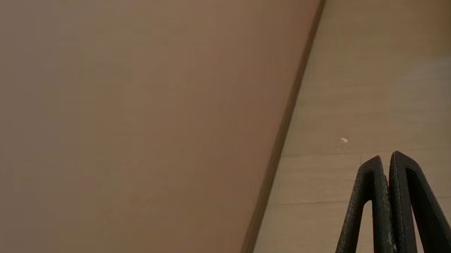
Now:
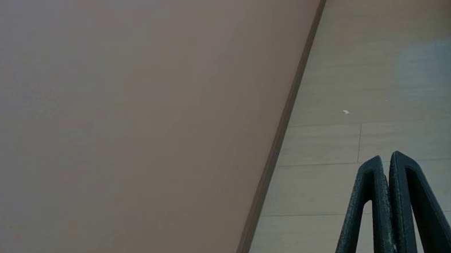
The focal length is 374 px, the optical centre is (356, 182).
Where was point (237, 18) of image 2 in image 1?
[220, 47]
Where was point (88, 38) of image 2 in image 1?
[15, 104]
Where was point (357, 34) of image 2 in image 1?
[355, 50]
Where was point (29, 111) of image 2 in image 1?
out of view
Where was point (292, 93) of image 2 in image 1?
[286, 119]
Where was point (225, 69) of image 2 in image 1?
[206, 108]
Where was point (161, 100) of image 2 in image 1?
[123, 161]
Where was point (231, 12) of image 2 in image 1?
[213, 42]
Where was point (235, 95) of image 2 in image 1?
[219, 135]
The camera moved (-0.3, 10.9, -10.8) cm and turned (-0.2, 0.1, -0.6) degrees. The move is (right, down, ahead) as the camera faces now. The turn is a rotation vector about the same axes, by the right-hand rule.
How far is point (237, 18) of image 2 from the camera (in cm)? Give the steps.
In image 1: (220, 47)
Lens distortion: small
Corrected for the turn = (220, 47) rotated by (0.2, -0.1, 0.6) degrees = (221, 44)
Disparity in y = 44 - 18 = 26 px
Pixels from centre = 44 - 182 = -138 px
Depth = (focal length * move down - pixels from centre * move ahead) / disparity = (374 * 10.9 - (-138) * (-10.8)) / 26 = (4076.6 - 1490.4) / 26 = 2586.2 / 26 = 99.5 cm
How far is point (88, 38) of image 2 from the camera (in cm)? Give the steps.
In image 1: (15, 104)
Lens distortion: too large to triangulate
Estimated depth ~ 51.4 cm
